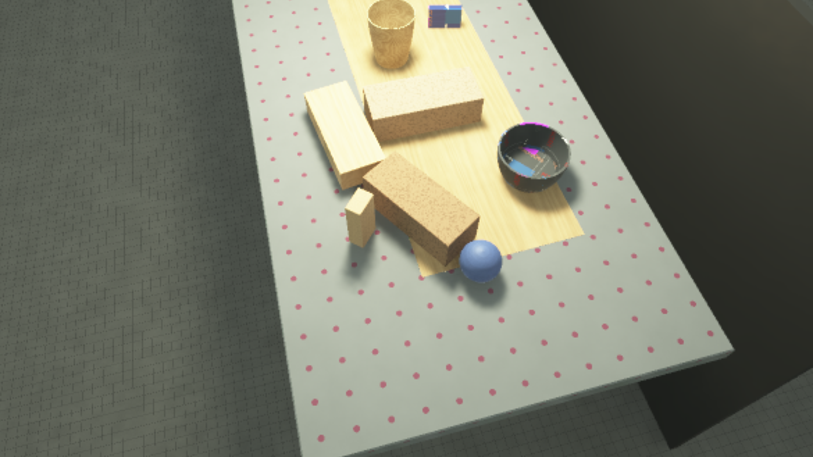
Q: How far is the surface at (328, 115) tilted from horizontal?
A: about 0°
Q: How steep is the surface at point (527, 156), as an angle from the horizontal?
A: about 1°
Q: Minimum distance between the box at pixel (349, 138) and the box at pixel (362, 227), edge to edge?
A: about 64 mm
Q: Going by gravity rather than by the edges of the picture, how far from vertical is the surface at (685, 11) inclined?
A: about 0°
